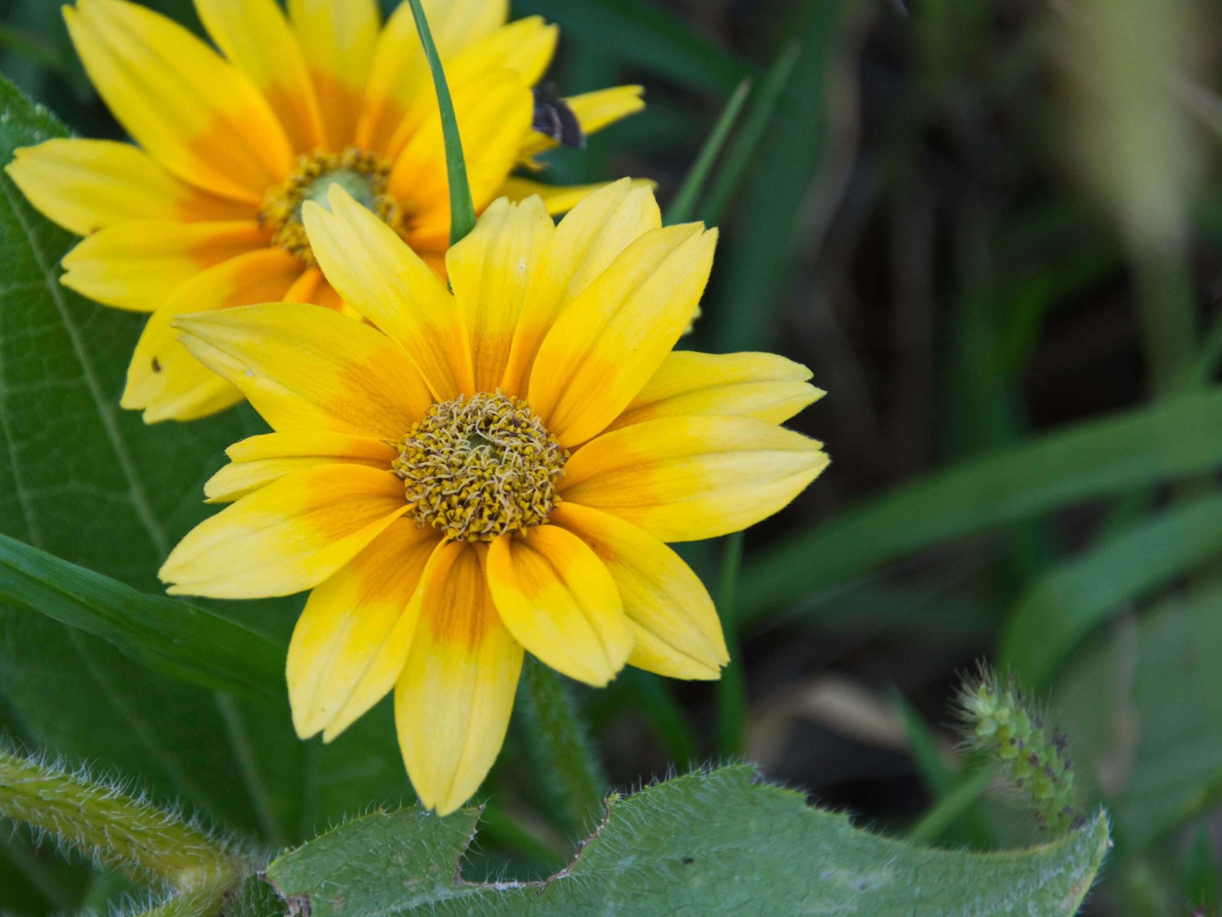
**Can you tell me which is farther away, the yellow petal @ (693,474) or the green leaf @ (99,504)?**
The green leaf

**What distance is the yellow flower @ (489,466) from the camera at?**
Roughly 9.5in

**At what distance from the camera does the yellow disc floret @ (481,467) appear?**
Roughly 9.5in

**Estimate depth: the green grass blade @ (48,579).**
Roughly 9.8in

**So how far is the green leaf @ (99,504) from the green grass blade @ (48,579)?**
Roughly 1.4in

